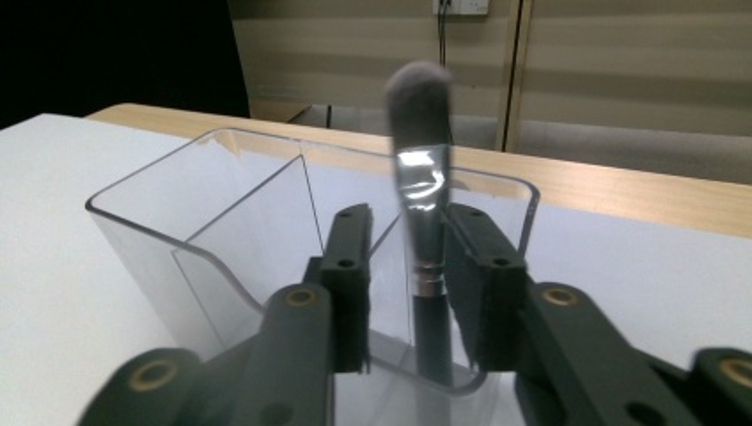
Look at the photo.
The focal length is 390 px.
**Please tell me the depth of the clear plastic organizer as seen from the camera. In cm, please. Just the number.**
11.5

